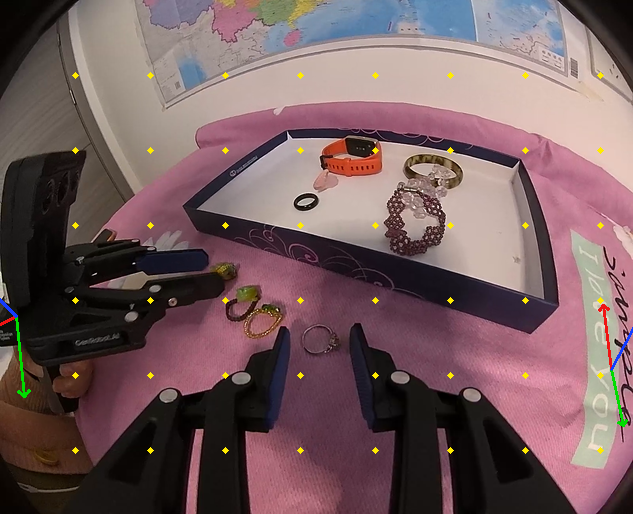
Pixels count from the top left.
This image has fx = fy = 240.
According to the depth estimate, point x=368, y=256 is 12.7 centimetres from the camera.
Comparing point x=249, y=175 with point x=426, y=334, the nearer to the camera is point x=426, y=334.
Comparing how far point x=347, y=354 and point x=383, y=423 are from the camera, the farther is point x=347, y=354.
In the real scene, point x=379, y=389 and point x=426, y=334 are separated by 6.0 centimetres, point to point.
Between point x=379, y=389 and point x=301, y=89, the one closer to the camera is point x=379, y=389.
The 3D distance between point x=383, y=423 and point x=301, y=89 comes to 45.5 centimetres.
